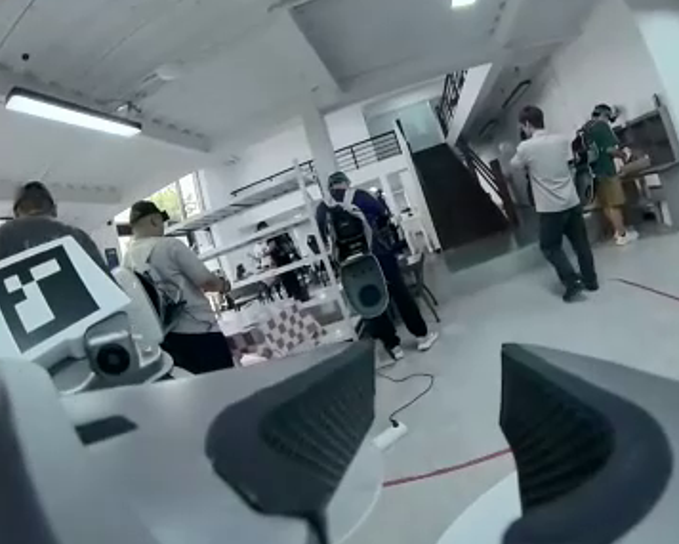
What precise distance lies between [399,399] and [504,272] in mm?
2106

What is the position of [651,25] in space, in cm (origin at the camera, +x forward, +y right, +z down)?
(104.6, 299.4, -239.7)

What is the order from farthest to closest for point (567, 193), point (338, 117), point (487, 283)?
1. point (338, 117)
2. point (487, 283)
3. point (567, 193)

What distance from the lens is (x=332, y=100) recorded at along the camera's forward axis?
297.1 cm

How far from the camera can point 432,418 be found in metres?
1.536

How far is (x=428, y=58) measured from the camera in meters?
2.539

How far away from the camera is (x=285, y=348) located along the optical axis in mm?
1993

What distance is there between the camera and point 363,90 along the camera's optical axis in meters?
2.828

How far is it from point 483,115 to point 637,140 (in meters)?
2.420

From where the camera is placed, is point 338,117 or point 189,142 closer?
point 189,142

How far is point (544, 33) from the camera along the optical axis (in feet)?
6.771

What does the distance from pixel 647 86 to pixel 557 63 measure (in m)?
1.581

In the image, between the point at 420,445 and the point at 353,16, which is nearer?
the point at 420,445

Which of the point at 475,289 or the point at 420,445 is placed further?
the point at 475,289

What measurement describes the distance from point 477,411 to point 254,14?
2.926 meters

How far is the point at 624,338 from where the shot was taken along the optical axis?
1.157 meters

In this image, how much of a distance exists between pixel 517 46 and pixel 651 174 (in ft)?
7.070

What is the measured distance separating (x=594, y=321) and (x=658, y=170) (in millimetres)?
1834

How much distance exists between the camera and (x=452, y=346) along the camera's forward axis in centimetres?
218.4

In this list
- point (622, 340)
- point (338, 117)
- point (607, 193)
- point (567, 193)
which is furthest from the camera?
point (338, 117)

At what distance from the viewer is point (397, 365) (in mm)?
2298

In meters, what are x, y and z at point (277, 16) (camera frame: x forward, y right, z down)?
(1.551, -0.558, -1.652)

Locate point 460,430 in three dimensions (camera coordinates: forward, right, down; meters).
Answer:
(1.348, 0.547, 0.829)
